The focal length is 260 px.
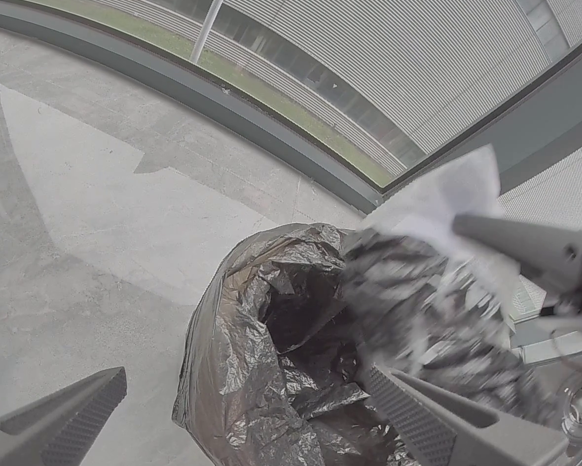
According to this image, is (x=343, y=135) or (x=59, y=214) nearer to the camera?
(x=59, y=214)

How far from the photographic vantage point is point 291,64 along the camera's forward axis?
0.507 meters

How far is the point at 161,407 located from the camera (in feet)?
0.855

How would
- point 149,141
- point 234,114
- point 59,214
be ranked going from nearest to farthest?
point 59,214 → point 149,141 → point 234,114

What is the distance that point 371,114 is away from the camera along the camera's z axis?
614 mm

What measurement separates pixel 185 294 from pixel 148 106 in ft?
1.299

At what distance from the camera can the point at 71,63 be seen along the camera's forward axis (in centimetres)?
37.0

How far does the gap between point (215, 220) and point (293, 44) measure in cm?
41.7

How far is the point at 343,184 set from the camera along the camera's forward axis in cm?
65.4

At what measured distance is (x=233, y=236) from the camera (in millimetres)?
440

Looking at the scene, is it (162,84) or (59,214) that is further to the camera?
(162,84)

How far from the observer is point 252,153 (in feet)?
1.837

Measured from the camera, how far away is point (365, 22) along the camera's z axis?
16.52 inches

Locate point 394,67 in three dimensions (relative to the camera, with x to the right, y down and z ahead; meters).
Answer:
(0.232, -0.350, 0.485)

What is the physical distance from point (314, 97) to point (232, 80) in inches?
7.72

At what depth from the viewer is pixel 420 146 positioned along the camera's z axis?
62.3cm

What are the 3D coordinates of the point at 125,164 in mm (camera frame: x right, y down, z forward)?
(-276, -121, 366)

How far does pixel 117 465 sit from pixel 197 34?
77.7 cm

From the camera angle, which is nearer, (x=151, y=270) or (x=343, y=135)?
(x=151, y=270)

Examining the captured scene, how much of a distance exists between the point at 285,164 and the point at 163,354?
1.588ft

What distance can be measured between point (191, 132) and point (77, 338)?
16.97 inches

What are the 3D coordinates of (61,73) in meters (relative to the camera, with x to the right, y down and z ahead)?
(-0.462, -0.349, 0.347)

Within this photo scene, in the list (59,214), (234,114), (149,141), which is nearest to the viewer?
(59,214)
